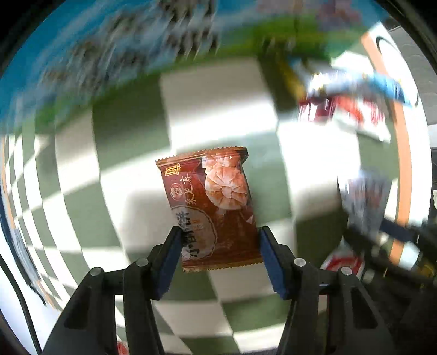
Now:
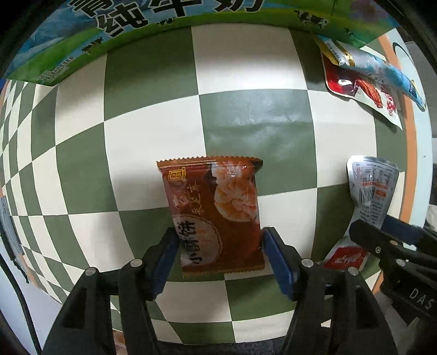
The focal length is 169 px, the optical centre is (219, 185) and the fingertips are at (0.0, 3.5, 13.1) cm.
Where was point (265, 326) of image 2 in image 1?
[264, 335]
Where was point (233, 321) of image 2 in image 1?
[233, 332]
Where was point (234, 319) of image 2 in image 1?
[233, 330]
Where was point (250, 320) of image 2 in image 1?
[251, 331]
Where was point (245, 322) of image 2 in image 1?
[244, 333]
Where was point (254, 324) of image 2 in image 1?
[255, 335]
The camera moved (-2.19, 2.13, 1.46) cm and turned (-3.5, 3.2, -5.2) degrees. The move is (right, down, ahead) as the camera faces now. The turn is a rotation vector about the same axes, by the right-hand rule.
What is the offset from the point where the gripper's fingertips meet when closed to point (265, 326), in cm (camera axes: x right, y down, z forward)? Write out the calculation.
In image 1: (264, 335)
Lens distortion: too large to triangulate
Depth by eye: about 13.9 cm
Right of the camera: about 5.5 cm
Down from the camera: about 16.6 cm
Offset = (right, down, depth) - fingertips = (5.5, 16.6, 13.9) - (0.0, 3.5, 13.1) = (5.5, 13.1, 0.8) cm
Is that point where the fingertips would close? no
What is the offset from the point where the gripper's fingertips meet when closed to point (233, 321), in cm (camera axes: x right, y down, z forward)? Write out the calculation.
In image 1: (233, 332)
Lens distortion: too large to triangulate
Depth by eye: about 13.7 cm
Right of the camera: about 1.6 cm
Down from the camera: about 14.8 cm
Offset = (right, down, depth) - fingertips = (1.6, 14.8, 13.7) - (0.0, 3.5, 13.1) = (1.6, 11.3, 0.6) cm
Is that point where the fingertips would close? no
